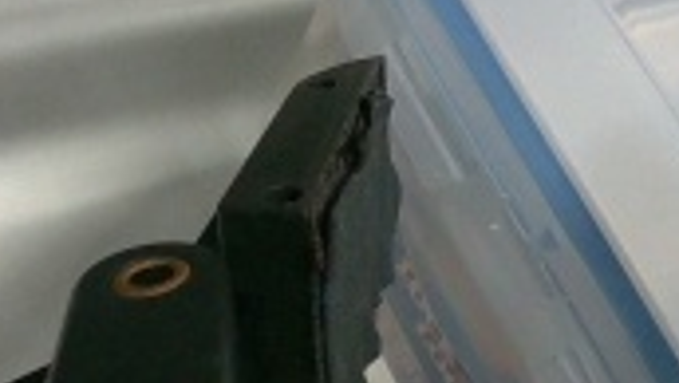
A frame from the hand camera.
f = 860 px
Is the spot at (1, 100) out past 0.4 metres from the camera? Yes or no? no
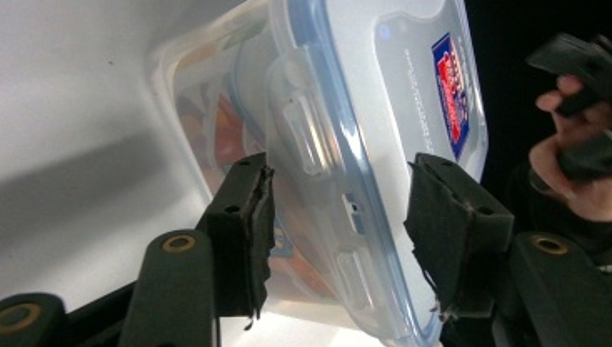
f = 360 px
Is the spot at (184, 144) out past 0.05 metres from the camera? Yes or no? yes
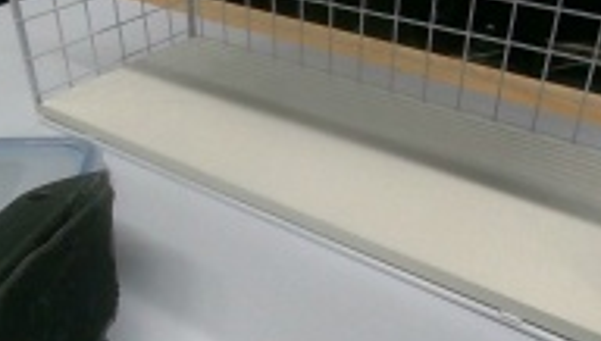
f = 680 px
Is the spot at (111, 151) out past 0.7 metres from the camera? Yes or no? no
